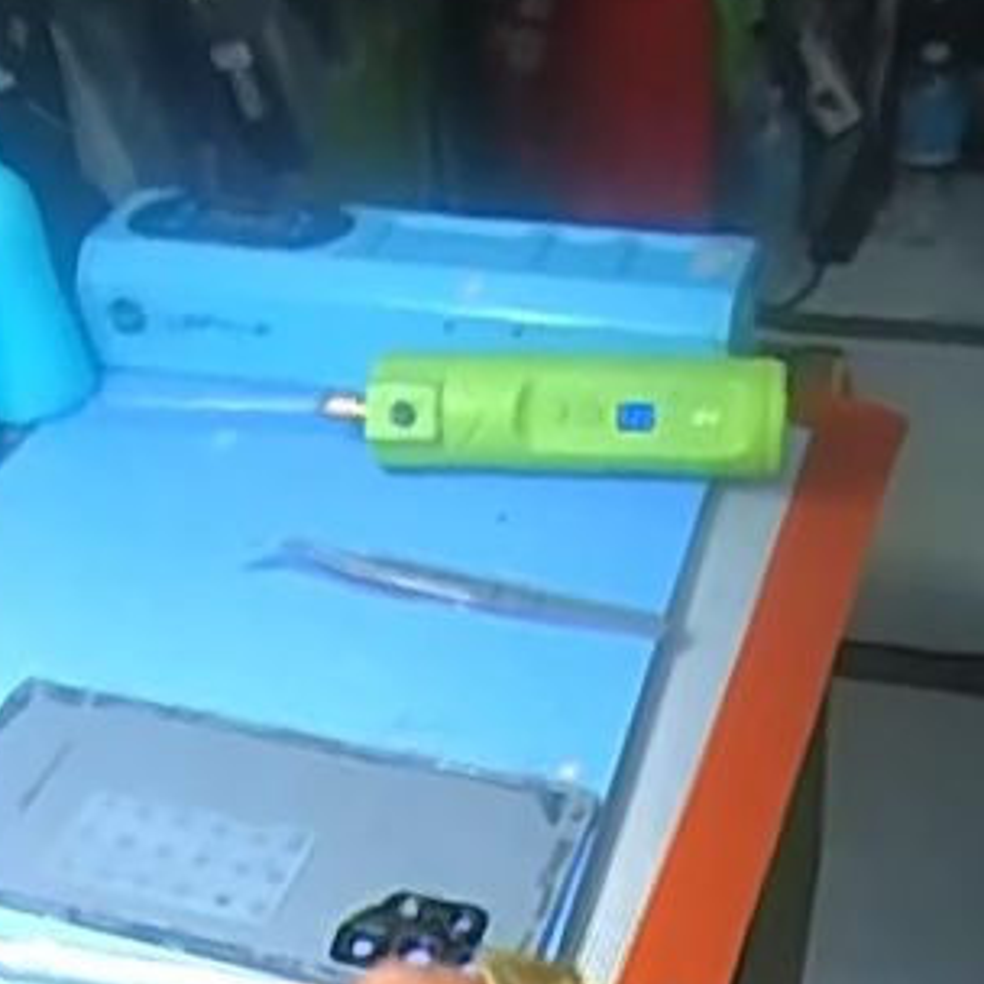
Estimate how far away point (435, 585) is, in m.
0.487
